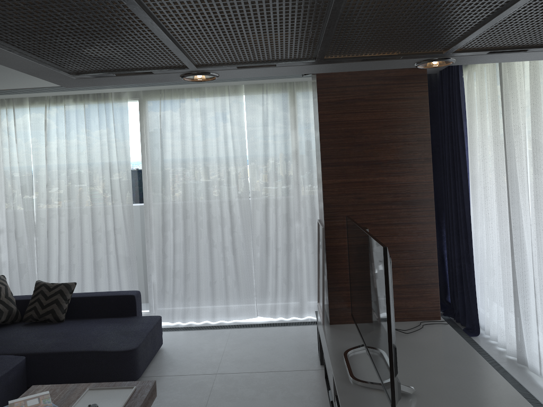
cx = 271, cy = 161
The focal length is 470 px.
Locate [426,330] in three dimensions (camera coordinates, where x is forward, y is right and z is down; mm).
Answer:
(3150, 1043, 1139)

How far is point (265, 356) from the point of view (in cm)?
411

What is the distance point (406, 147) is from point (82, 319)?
3339 mm

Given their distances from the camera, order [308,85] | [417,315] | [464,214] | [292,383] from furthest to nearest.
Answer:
[308,85], [464,214], [292,383], [417,315]

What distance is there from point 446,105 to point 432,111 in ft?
1.11

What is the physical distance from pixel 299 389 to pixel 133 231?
2.59 m

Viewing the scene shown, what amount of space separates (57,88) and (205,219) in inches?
78.9

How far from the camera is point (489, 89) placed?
3.97 meters

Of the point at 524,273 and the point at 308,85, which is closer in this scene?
the point at 524,273

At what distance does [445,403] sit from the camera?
2.22m

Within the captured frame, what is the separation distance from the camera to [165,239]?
505 centimetres

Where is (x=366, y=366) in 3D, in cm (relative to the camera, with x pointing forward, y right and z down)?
(265, 54, 116)

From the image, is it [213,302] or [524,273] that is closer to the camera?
[524,273]

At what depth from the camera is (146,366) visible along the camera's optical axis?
3.90m

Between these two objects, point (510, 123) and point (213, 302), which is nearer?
point (510, 123)

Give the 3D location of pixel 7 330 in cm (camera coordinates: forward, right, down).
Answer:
(414, -234, 150)

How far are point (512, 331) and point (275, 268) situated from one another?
2.30 meters

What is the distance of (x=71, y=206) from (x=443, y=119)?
409 centimetres

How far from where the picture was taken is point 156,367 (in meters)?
4.00

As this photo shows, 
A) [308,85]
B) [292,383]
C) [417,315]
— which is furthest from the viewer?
[308,85]

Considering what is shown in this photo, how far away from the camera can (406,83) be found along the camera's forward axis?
3.36m

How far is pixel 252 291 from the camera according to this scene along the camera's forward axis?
5.07 meters

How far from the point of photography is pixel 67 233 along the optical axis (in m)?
5.22
